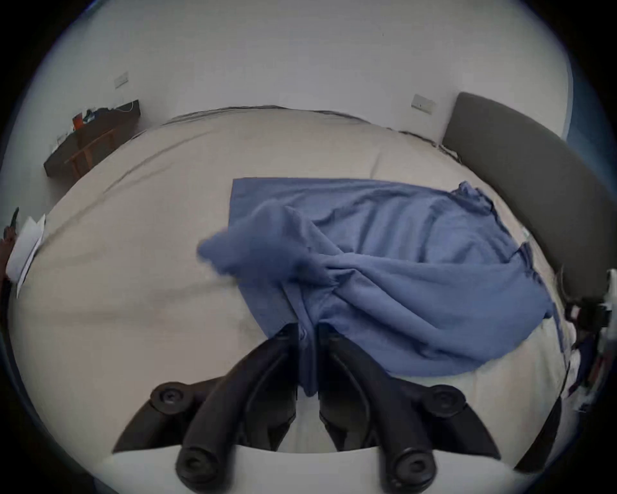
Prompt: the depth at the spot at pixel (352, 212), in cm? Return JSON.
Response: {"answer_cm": 21.6}

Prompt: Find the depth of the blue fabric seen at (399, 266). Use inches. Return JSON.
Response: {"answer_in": 6.1}

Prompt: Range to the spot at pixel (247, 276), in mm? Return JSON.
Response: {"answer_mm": 147}

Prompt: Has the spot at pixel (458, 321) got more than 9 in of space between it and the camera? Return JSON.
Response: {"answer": false}

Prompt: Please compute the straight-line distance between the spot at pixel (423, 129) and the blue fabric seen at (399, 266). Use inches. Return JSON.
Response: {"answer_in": 53.8}

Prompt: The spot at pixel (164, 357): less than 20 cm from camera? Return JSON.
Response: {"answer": true}

